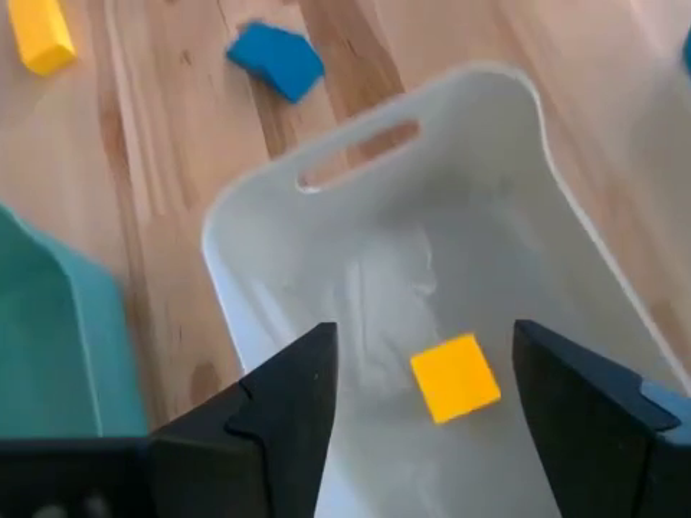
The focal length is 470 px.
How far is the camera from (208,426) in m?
0.06

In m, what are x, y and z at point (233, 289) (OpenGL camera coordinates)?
(-0.043, -0.012, -0.186)

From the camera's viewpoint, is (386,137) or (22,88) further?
(22,88)

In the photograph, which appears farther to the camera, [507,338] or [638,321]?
[507,338]

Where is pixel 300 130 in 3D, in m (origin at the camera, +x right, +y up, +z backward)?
(-0.026, 0.077, -0.281)

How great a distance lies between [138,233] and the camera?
0.946 ft

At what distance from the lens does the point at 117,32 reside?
1.102ft

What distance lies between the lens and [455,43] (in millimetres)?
273

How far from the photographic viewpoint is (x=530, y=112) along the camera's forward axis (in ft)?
0.57

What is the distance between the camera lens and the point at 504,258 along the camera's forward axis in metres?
0.23

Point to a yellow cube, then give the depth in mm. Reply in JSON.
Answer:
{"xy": [457, 377], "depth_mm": 199}

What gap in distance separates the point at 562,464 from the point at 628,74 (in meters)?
0.25

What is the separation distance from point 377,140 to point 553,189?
0.370 ft

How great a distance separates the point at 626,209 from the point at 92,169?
1.037ft

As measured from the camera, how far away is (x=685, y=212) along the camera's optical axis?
0.721 feet

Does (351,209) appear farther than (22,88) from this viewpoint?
No

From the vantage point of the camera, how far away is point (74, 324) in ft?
0.91
